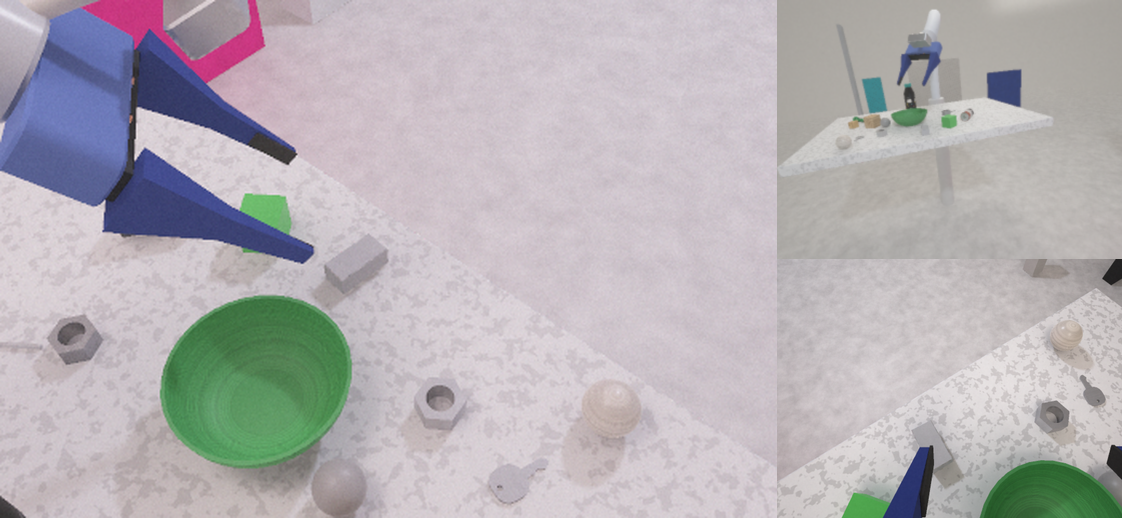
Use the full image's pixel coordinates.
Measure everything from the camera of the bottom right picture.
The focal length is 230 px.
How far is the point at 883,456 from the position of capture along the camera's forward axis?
0.249 meters

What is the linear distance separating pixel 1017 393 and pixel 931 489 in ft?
0.500

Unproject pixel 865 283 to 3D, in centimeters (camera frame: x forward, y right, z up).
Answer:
(137.2, -48.4, 60.4)

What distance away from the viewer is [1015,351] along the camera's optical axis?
0.316 metres

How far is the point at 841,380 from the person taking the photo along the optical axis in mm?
1080

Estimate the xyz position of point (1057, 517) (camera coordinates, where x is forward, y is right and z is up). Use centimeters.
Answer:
(22.1, 10.7, -12.8)

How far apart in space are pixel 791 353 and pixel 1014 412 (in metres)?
1.221

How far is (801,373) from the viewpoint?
1.092 m

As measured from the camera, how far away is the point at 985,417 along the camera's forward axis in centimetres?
27.2

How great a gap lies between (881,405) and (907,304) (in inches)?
24.02

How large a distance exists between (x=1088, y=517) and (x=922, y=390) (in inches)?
35.39

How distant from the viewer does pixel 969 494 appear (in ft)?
0.764

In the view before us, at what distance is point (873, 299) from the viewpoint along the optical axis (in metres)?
1.320

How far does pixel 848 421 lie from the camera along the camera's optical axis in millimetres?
991

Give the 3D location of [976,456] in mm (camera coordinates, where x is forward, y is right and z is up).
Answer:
(251, 30, -75)

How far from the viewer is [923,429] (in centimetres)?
24.4

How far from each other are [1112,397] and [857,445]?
315 millimetres
